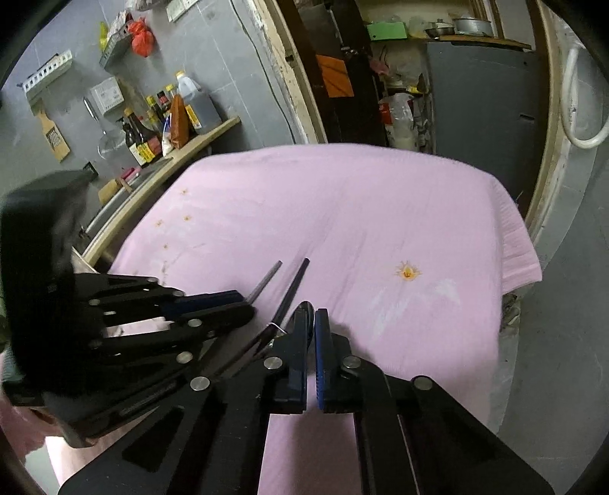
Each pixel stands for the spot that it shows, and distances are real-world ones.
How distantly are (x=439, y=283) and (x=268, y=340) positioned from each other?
0.112m

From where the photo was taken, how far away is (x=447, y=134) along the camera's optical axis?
675 millimetres

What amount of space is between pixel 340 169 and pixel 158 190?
0.541 meters

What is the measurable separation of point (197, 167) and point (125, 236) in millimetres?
305

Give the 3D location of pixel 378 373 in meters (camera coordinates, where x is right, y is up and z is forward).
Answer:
(0.025, -0.040, 0.071)

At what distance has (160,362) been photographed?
87mm

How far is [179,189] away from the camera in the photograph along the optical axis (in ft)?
1.077

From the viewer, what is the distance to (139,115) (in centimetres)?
69.9

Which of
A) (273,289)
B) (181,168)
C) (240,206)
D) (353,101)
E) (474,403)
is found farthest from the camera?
(353,101)

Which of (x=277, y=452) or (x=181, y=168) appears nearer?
(x=277, y=452)

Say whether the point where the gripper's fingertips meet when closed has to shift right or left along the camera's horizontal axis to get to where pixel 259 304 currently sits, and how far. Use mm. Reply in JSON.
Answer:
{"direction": "left", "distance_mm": 34}

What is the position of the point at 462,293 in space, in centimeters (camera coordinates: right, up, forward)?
(9.4, -2.2, 11.7)

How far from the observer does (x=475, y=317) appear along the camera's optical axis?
105 millimetres

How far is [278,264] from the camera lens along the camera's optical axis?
0.573 ft

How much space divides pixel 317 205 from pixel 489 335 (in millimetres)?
166

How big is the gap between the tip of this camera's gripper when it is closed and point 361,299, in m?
0.035

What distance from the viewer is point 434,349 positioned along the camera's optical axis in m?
0.104

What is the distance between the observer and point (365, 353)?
0.116 m

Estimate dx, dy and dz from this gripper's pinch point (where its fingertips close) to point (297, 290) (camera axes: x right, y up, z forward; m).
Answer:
(-0.007, 0.014, 0.027)

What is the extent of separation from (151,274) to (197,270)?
0.272ft

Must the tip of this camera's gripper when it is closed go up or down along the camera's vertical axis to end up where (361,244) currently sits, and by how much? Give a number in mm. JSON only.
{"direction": "up", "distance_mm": 45}

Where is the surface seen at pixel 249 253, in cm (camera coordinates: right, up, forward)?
(-4.7, 0.3, 19.3)

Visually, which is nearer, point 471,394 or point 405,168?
point 471,394

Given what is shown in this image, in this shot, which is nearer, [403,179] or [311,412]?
[311,412]

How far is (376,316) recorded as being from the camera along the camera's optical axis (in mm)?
128

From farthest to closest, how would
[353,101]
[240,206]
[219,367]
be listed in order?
[353,101] > [240,206] > [219,367]

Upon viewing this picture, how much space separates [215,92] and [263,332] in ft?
2.552
